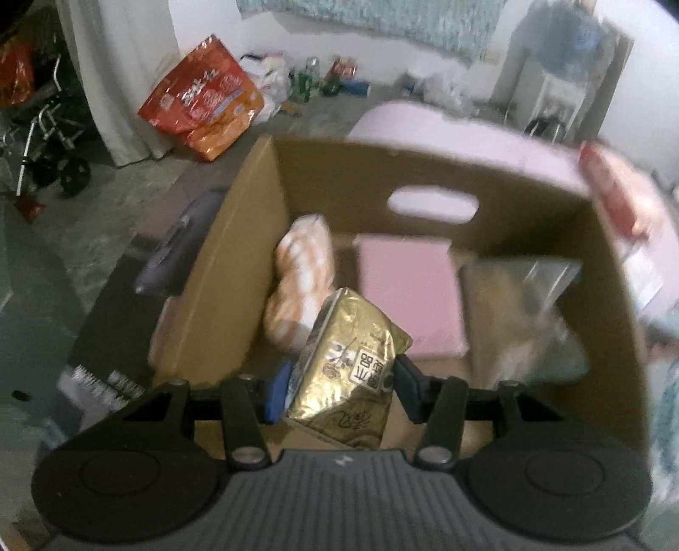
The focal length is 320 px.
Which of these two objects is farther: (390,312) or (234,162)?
(234,162)

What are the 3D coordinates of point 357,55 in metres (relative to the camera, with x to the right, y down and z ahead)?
(0.075, -1.195, 1.326)

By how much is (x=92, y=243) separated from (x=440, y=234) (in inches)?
47.05

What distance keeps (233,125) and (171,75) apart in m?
0.350

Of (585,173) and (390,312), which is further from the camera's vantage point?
(585,173)

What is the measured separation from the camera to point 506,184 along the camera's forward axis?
0.225 meters

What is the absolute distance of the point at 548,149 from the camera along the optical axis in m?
0.442

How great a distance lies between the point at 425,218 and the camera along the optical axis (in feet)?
0.906

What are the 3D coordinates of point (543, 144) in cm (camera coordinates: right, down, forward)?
(36.6, -25.7, 44.9)

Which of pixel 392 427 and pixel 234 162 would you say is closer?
pixel 392 427

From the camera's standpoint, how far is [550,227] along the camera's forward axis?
0.812ft

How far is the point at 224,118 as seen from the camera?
1.058 m

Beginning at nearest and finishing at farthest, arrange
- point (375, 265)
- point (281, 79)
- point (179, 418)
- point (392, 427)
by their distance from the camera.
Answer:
point (179, 418)
point (392, 427)
point (375, 265)
point (281, 79)

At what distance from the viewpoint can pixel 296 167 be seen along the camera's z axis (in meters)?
0.248

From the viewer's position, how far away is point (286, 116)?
124.6 cm

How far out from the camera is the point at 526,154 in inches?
16.64

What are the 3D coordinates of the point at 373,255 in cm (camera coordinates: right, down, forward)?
(2.6, -2.5, 27.3)

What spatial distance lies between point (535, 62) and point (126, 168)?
197.0 cm

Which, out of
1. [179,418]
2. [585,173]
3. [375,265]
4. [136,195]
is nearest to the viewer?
[179,418]

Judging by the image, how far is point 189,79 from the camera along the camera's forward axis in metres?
0.905

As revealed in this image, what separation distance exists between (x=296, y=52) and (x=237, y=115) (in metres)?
0.649

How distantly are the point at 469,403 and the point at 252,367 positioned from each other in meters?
0.191

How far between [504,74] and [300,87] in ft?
3.460
